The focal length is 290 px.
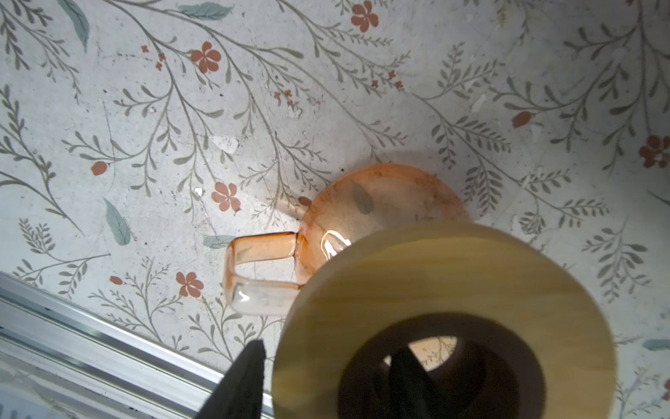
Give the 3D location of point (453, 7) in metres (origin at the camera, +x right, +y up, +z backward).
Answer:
(0.062, 0.099, -0.146)

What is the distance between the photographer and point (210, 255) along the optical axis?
0.18 meters

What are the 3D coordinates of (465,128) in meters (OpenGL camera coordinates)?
(0.074, 0.044, -0.163)

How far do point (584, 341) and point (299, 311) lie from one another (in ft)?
0.25

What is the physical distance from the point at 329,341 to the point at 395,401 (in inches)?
1.35

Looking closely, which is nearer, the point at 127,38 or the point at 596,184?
the point at 127,38

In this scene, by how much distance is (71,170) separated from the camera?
0.17 m

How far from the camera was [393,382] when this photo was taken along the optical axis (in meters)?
0.09

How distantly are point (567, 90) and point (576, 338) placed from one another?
0.14m

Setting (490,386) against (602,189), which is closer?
(490,386)

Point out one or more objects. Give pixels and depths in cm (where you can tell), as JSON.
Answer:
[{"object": "cup", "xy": [358, 209], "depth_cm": 17.2}, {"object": "ring", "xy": [443, 280]}]

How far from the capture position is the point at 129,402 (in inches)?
8.63

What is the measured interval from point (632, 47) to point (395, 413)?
0.20m

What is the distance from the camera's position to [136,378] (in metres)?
0.21

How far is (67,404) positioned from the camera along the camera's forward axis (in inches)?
8.58

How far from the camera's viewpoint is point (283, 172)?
0.558ft

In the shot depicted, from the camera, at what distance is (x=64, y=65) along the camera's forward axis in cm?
15.3

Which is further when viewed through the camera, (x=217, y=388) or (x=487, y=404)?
(x=487, y=404)
